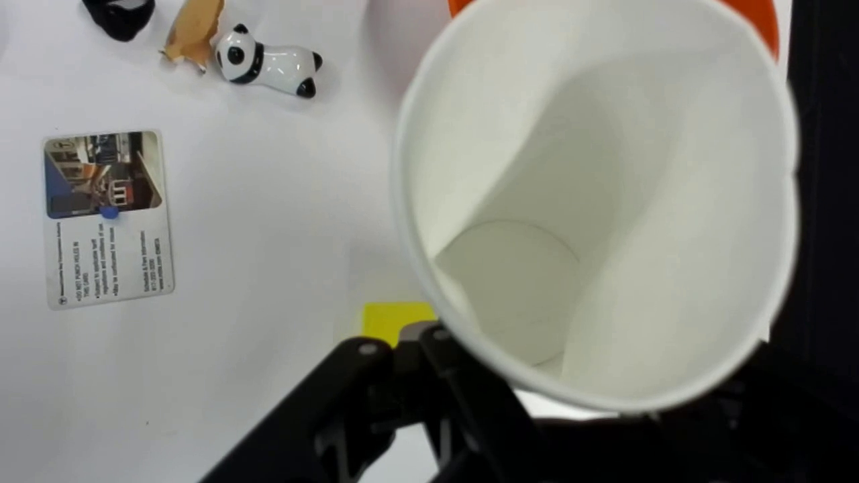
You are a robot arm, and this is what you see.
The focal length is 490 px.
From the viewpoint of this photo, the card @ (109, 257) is 23.0 centimetres away.
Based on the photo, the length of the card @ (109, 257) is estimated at 8.2 centimetres.
